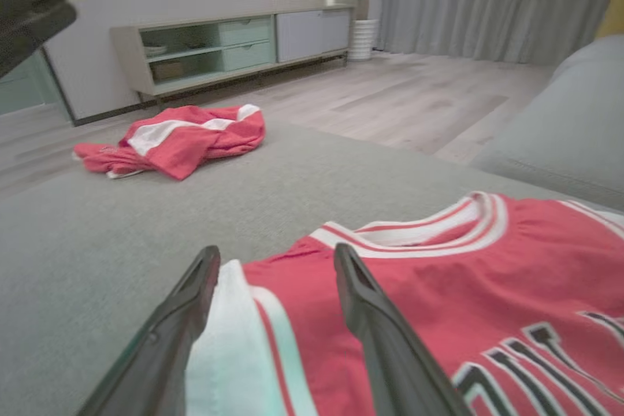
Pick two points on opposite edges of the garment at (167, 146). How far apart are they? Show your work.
Real size ≈ 23.2 cm
Edges: (104, 172), (260, 110)
Size in the image = √((260 - 104)² + (172 - 110)²) = 168 px
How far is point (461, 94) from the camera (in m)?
1.805
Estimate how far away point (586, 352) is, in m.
0.131
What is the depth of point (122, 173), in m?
0.359
